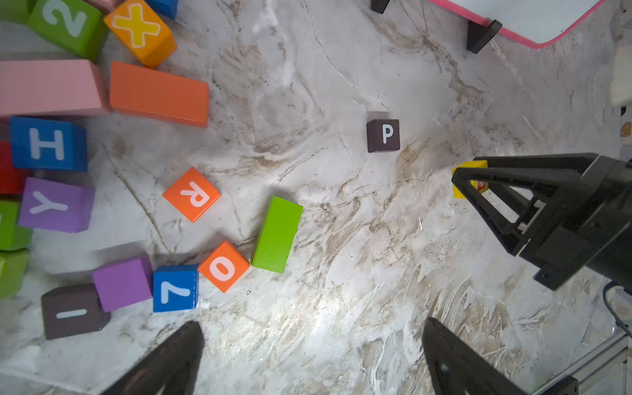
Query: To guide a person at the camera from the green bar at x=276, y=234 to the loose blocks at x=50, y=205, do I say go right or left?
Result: Left
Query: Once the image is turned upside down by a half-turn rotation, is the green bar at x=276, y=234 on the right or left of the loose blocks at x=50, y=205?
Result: Left
